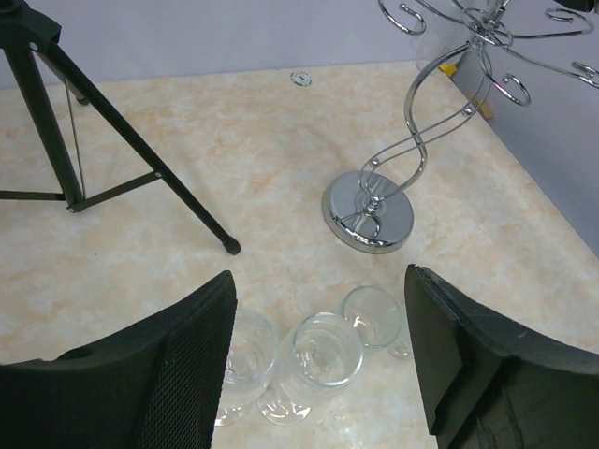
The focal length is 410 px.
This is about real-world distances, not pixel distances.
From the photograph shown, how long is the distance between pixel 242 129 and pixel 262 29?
185 mm

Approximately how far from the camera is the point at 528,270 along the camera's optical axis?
2.122 ft

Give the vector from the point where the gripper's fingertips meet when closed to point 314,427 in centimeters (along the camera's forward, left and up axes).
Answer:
(30.1, -0.7, -20.7)

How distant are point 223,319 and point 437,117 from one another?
794 millimetres

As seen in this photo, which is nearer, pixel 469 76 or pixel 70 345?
pixel 70 345

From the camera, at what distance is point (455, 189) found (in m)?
0.71

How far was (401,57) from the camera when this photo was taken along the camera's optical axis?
890mm

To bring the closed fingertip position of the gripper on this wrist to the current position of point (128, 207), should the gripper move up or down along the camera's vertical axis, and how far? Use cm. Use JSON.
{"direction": "up", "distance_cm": 4.2}

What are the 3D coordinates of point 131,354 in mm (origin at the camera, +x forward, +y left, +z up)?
(76, 31, -24)

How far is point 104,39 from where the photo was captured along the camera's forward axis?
61.0cm

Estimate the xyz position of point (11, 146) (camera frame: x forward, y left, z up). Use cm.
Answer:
(55.9, 38.2, 10.4)

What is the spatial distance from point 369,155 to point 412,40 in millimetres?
340

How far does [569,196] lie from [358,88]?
0.49 metres

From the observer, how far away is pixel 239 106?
0.70 meters

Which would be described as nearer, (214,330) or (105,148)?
(214,330)

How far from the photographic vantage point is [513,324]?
88mm

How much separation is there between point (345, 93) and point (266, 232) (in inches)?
14.59

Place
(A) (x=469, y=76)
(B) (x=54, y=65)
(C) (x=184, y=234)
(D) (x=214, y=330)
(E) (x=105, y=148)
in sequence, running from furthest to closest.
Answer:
1. (A) (x=469, y=76)
2. (E) (x=105, y=148)
3. (C) (x=184, y=234)
4. (B) (x=54, y=65)
5. (D) (x=214, y=330)

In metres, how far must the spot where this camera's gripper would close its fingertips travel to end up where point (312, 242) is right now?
0.43

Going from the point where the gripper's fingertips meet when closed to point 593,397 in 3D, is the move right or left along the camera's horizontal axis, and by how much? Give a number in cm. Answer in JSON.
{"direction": "right", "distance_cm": 2.4}

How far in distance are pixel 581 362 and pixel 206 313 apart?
86 mm

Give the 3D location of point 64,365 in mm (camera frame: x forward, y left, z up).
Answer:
(70, 39, -24)

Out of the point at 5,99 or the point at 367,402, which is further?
the point at 5,99

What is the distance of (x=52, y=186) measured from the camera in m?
0.54

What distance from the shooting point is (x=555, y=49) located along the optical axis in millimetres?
752

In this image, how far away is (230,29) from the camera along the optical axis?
0.68m

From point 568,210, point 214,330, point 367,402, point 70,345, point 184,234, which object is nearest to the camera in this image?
point 214,330
